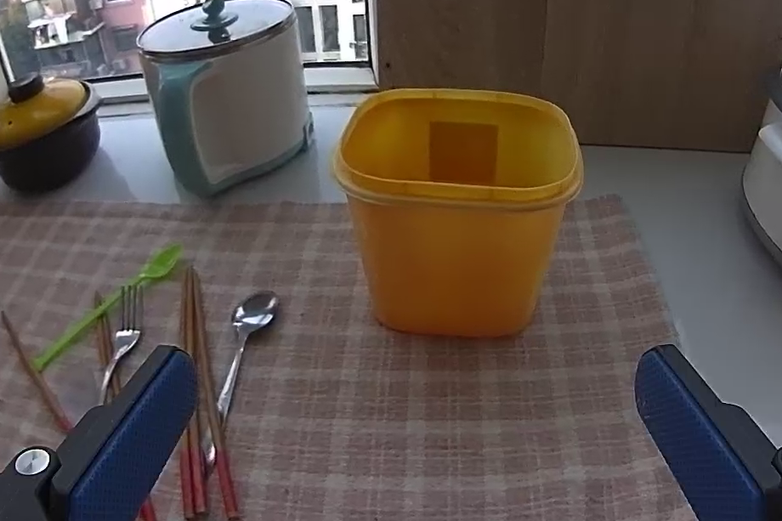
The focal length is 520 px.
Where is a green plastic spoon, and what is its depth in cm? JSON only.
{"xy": [160, 267], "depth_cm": 41.0}
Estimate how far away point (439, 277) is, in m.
0.318
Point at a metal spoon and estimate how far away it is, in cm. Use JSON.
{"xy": [254, 313], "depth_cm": 37.9}
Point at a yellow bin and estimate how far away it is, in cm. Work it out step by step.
Position in the image: (428, 167)
Edges: (450, 335), (460, 90)
Span in the image = sqrt((460 - 450)**2 + (335 - 90)**2) = 245 px
Real span ~ 17.0 cm
Depth = focal length * real span / span in the image = 520 * 17.0 / 245 = 36.1 cm
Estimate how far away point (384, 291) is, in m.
0.342
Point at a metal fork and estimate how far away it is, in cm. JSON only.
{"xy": [131, 313], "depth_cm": 37.5}
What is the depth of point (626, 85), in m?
0.532
